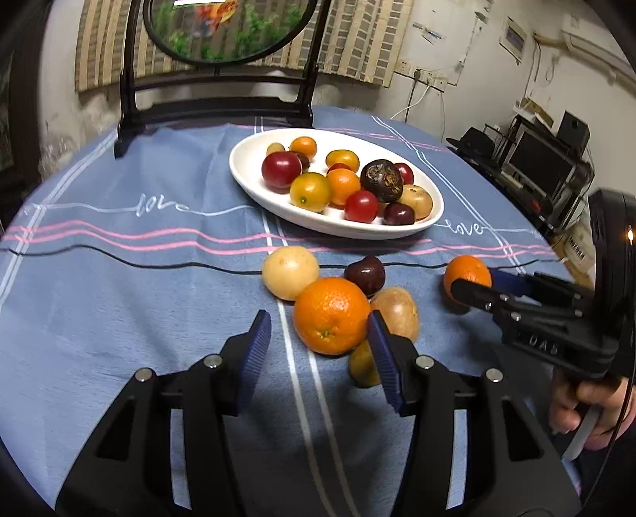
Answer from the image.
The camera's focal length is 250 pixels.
Can you tell how far the tan fruit at (396, 312) is from the camera? A rough figure will do. Answer in a sentence.
=> Seen from the camera, the tan fruit at (396, 312) lies at a depth of 135 mm.
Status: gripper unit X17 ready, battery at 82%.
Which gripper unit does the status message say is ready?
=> Unit X17
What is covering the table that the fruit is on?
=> A blue cloth with white, pink and dark lines covers the table.
What's the distance from my viewpoint to the pale yellow fruit at (289, 273)? A rough figure will do. Answer in a sentence.
=> The pale yellow fruit at (289, 273) is at a depth of 152 mm.
Let me know the depth of the dark plum at (365, 275). A rough figure will do. Answer in a sentence.
=> Along the camera's viewing axis, the dark plum at (365, 275) is 173 mm out.
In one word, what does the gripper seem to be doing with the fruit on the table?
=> Grasping
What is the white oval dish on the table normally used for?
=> Holding or serving food
